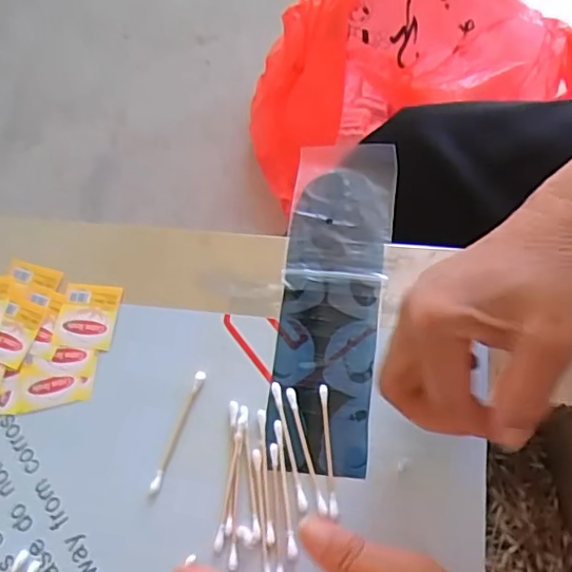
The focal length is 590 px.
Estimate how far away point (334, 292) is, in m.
0.365
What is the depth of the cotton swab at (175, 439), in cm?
35.0
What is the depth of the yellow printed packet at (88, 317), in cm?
38.9
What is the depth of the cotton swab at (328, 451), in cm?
33.9
